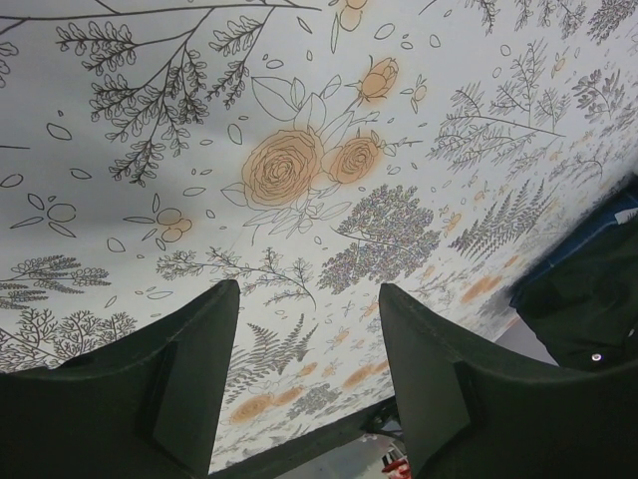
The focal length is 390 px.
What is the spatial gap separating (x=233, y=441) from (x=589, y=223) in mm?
516

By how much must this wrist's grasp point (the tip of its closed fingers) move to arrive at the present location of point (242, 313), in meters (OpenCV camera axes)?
(-0.039, 0.023, 0.079)

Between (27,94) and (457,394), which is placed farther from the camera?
(27,94)

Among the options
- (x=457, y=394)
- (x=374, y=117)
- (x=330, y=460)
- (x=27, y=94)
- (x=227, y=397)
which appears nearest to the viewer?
(x=457, y=394)

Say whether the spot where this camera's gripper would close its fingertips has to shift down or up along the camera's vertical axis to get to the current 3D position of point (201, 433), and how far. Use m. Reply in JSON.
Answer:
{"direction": "down", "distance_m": 0.032}

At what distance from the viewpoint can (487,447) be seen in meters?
0.06

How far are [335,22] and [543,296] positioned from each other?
55.1cm

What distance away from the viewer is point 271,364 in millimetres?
294

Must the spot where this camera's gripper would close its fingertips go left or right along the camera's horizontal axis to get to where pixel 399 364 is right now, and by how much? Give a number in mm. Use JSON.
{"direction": "right", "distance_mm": 28}

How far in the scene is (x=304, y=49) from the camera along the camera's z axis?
0.14 metres

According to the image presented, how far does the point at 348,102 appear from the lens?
0.542ft

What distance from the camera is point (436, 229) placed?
0.29m

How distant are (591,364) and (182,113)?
0.63 meters

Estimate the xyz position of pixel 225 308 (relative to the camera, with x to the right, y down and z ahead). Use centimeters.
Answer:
(-2.8, 2.2, 12.9)

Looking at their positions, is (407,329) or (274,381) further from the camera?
(274,381)

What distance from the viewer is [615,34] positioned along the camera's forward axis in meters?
0.25

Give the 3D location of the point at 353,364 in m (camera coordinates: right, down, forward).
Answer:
(0.043, 0.123, 0.397)

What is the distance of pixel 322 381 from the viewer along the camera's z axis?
0.38m

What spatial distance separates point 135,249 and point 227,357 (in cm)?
6.0

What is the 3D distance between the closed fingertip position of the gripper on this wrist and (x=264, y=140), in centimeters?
6.1

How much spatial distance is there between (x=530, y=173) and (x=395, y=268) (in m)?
0.14

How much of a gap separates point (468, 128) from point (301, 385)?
257 millimetres

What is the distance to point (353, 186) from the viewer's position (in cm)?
20.4

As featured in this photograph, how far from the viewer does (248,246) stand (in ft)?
0.63

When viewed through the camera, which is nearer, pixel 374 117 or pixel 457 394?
pixel 457 394

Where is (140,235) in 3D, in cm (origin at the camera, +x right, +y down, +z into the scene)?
(-6.7, -0.3, 15.3)

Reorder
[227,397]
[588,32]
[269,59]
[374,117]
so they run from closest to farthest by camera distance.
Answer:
[269,59], [374,117], [588,32], [227,397]
